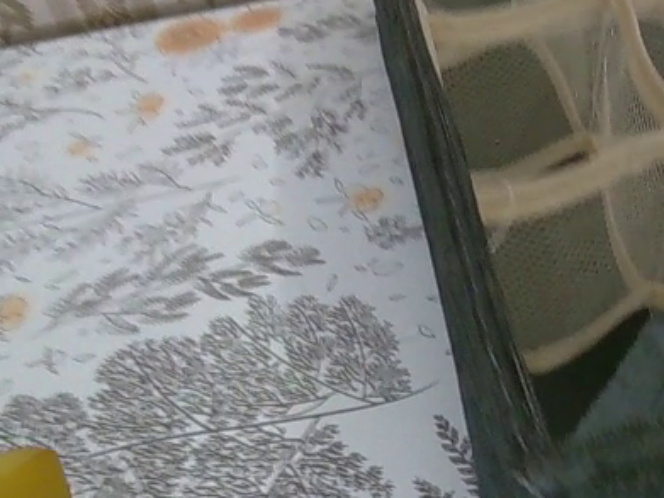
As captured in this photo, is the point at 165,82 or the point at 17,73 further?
the point at 17,73

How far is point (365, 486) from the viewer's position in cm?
19.5

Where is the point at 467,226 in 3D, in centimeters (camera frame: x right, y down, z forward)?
(2.5, -0.4, 11.8)

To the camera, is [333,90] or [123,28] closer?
[333,90]

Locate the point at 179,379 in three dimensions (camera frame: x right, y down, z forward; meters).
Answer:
(-0.052, 0.045, 0.232)

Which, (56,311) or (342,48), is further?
(342,48)

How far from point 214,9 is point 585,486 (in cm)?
42.6

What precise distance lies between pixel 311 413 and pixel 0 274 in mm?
153

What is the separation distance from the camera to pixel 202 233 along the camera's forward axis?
27.9 cm

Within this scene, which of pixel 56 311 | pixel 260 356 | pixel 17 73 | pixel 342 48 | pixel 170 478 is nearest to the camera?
pixel 170 478

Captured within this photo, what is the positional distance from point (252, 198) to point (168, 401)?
0.320ft

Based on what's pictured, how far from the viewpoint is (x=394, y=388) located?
0.214 m

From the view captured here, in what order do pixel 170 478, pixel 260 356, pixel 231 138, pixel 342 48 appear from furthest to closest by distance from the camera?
pixel 342 48, pixel 231 138, pixel 260 356, pixel 170 478

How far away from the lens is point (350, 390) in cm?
21.7

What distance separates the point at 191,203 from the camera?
0.959ft

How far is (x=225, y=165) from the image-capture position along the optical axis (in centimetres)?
30.6

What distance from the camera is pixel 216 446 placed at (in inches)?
8.35

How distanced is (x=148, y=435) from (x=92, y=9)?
1.086ft

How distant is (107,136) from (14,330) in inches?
4.59

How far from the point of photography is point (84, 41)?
408mm

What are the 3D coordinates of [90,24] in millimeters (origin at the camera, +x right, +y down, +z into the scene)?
(-162, -151, 454)

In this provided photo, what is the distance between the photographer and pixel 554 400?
201mm

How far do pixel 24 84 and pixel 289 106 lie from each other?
165 millimetres
